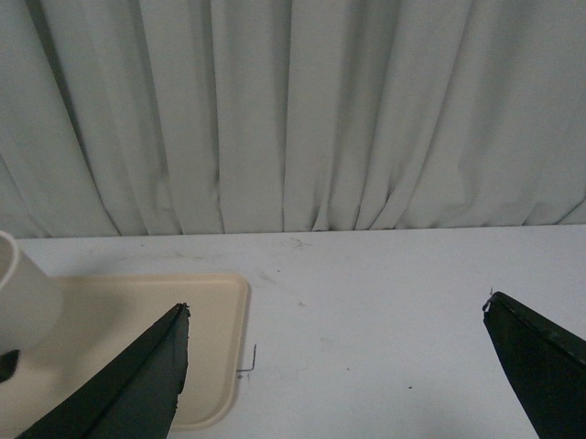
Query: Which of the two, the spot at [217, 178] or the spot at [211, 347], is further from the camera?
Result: The spot at [217, 178].
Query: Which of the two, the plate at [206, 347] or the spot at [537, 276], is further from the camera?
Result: The spot at [537, 276].
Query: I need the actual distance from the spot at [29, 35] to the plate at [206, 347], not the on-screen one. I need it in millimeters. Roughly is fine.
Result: Approx. 419mm.
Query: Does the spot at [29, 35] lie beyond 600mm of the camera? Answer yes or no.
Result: No.
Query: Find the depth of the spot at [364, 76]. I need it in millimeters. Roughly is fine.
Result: Approx. 474mm.
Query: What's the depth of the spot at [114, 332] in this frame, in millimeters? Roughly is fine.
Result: Approx. 432mm.
